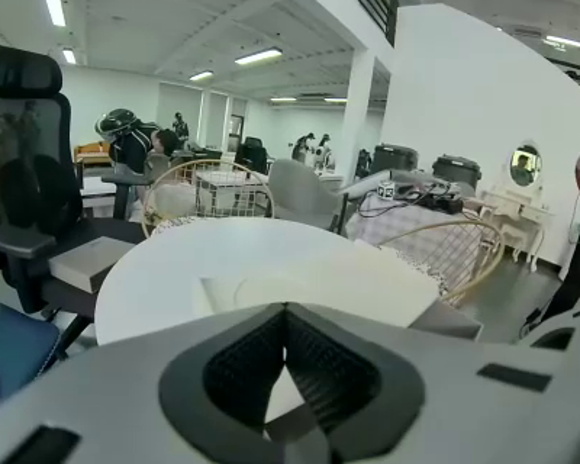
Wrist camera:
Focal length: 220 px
Prompt: Depth check: is the spot at pixel (115, 289) in front of the spot at pixel (123, 335) from the camera's point of view? Return a boolean.
Response: false

Prompt: Which is closer: the spot at pixel (109, 190), the spot at pixel (411, 297)?
Response: The spot at pixel (411, 297) is in front.

Prompt: Work out how much farther the spot at pixel (103, 47) lies from the camera than the spot at pixel (99, 181) does. (in mm)
Response: It's 1377 mm farther away.

Prompt: Let me know the depth of the spot at pixel (467, 232). (in mm)
Response: 904 mm from the camera.

